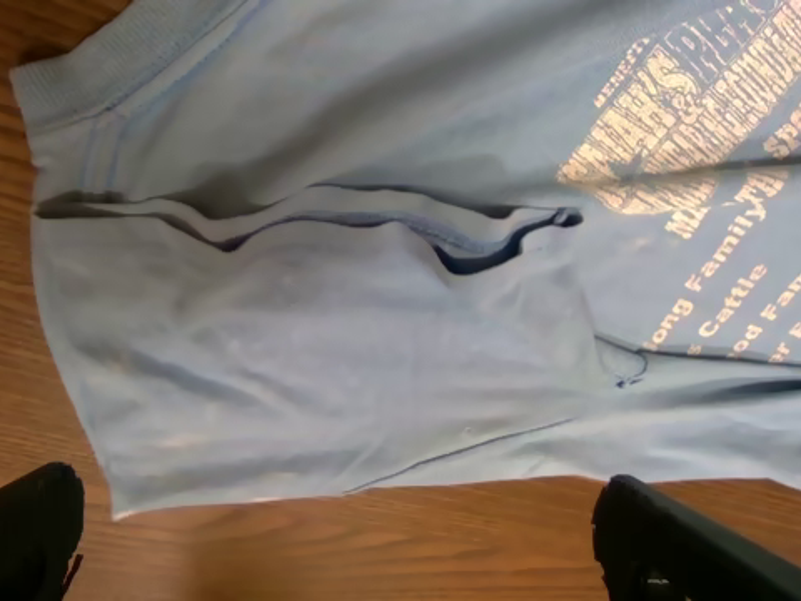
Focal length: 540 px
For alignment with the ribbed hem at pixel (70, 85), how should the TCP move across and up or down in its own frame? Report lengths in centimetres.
7.8cm to the left, 6.0cm up
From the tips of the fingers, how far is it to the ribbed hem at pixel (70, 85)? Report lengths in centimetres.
13.8cm
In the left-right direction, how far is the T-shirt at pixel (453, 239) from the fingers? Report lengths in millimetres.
40mm to the right
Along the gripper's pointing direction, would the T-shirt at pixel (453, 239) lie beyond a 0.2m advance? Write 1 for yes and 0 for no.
0
